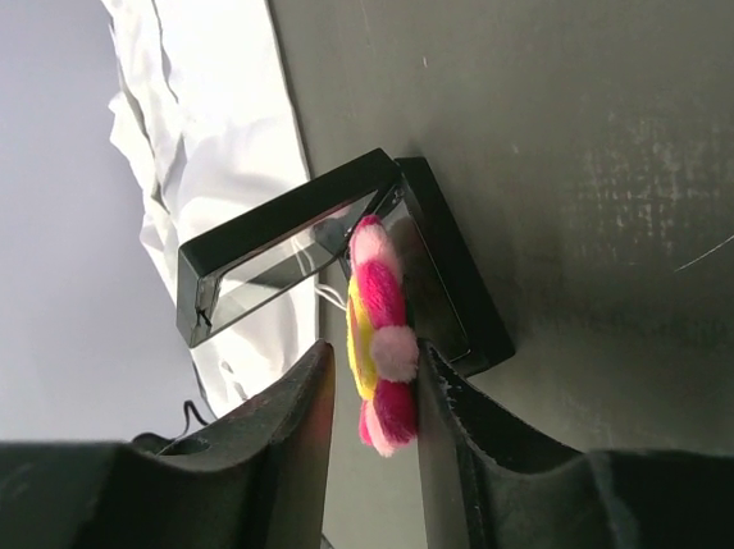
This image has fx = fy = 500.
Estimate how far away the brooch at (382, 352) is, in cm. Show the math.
True span: about 6.2 cm
Opposite edges: (363, 221), (397, 447)
Apparent span = sqrt((397 - 363)^2 + (447 - 221)^2) = 229 px
Depth = focal length * true span / apparent span = 500 * 6.2 / 229 = 13.5 cm
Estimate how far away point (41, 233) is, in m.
0.774
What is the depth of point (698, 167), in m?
0.088
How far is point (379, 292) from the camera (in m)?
0.129
